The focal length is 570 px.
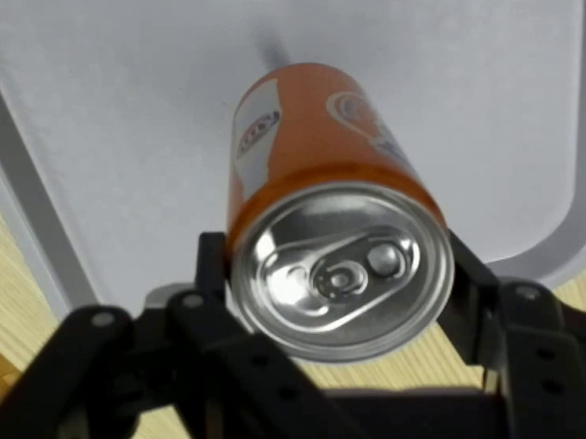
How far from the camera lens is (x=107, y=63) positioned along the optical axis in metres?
0.252

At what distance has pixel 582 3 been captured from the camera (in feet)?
0.880

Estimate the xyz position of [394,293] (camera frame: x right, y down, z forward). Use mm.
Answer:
(25, 19, 149)

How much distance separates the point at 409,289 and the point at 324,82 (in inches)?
3.10

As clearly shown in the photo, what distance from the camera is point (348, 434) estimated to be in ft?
0.257

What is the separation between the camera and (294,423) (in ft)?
0.261

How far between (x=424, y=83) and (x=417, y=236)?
0.154 meters

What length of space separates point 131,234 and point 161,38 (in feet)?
0.350

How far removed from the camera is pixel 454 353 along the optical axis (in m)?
0.378

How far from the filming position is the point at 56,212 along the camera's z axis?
288mm

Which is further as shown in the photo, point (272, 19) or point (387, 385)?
point (387, 385)

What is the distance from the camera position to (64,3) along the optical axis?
0.236 metres

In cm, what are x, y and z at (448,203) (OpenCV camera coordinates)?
(8.1, -0.9, 31.6)

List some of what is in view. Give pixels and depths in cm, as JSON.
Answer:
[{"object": "can", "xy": [312, 125], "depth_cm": 16.2}, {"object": "tray", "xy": [106, 83], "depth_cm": 25.7}]

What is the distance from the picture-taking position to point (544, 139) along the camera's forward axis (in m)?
0.302

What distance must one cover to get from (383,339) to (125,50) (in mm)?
176

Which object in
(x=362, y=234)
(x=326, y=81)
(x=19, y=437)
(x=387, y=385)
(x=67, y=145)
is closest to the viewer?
(x=19, y=437)

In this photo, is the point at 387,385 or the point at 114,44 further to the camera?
the point at 387,385
